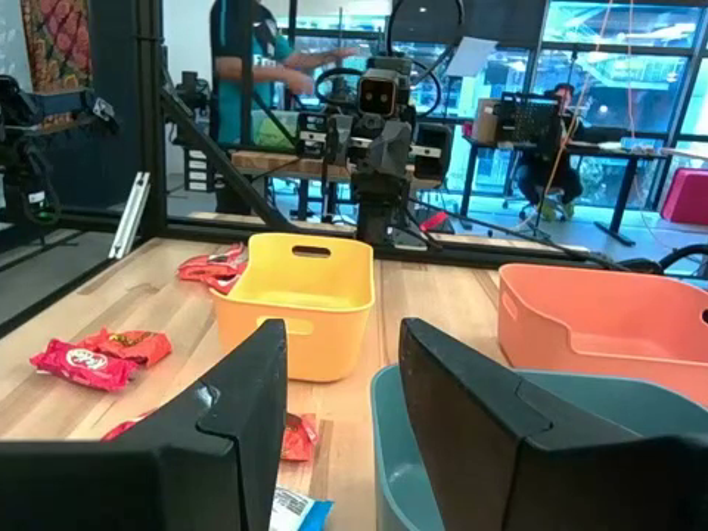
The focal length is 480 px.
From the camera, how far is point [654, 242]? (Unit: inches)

Approximately 149.3 in

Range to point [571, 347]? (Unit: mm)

Approximately 420 mm

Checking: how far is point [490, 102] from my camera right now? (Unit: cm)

Approximately 360.0 cm

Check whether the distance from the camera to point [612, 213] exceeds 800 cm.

No

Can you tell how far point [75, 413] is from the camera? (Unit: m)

Approximately 0.340 m

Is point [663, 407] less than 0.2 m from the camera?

No

